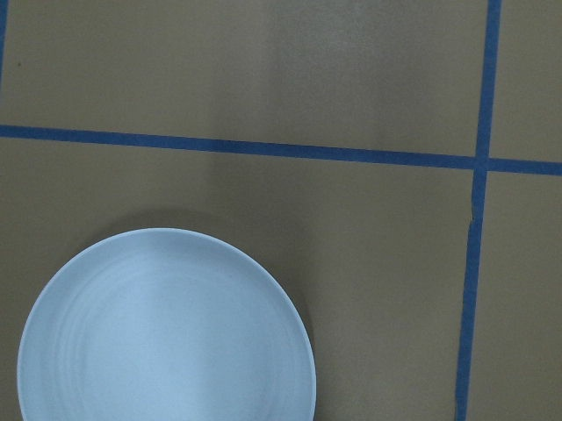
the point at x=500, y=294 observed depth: 31.6 centimetres
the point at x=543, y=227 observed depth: 31.3 centimetres
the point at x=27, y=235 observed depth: 34.4 centimetres
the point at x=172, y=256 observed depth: 32.6 centimetres
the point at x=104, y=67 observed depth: 33.9 centimetres
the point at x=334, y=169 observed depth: 32.5 centimetres
